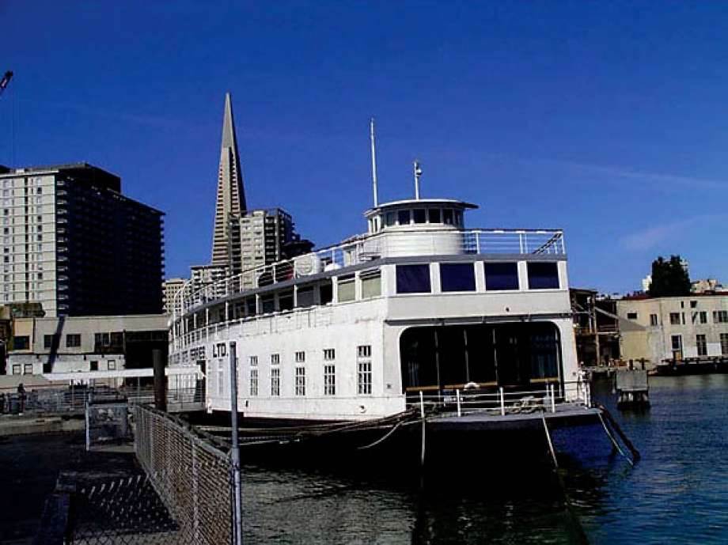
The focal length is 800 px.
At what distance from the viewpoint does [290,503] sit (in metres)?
20.3

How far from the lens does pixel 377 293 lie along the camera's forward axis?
23.8 m

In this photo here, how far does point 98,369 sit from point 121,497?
198 feet

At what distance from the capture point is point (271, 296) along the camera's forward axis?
29.9m

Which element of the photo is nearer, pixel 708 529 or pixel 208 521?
pixel 208 521

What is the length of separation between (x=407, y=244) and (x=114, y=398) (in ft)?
68.4

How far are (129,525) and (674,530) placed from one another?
12613mm

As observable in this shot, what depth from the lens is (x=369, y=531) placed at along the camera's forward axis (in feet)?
57.1

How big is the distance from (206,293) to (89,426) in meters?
16.3

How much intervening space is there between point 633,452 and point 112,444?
16195 millimetres

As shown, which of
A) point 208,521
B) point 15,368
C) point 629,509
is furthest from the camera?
point 15,368

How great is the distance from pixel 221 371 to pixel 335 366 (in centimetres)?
859

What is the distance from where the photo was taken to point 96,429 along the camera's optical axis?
84.6ft

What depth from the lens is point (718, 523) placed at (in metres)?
18.0

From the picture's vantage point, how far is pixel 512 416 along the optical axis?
20844mm

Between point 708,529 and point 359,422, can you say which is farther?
point 359,422

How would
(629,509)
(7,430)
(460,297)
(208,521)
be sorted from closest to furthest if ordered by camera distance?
(208,521), (629,509), (460,297), (7,430)

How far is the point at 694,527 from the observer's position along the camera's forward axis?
58.0ft

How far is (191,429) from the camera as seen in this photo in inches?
400

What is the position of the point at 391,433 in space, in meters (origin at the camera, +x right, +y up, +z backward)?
(0.72, -4.22, -20.95)

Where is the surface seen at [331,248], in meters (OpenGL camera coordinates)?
(-1.05, 0.78, -26.19)

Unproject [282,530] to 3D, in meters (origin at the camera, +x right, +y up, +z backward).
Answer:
(-1.79, -5.70, -17.66)
